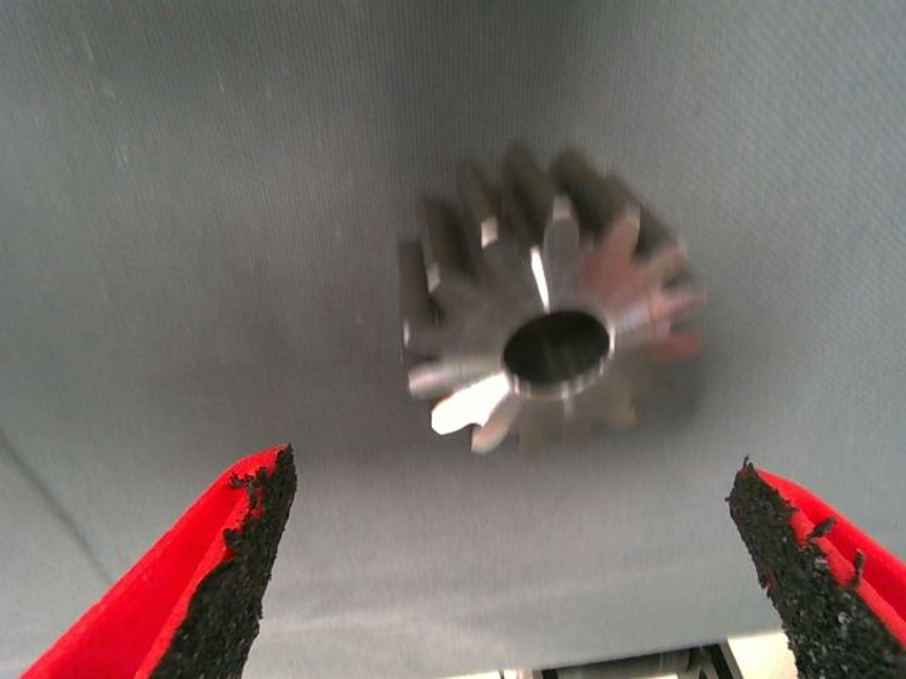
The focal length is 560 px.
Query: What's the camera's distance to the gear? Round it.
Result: Depth: 3 inches.
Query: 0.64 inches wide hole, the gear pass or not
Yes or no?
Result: no
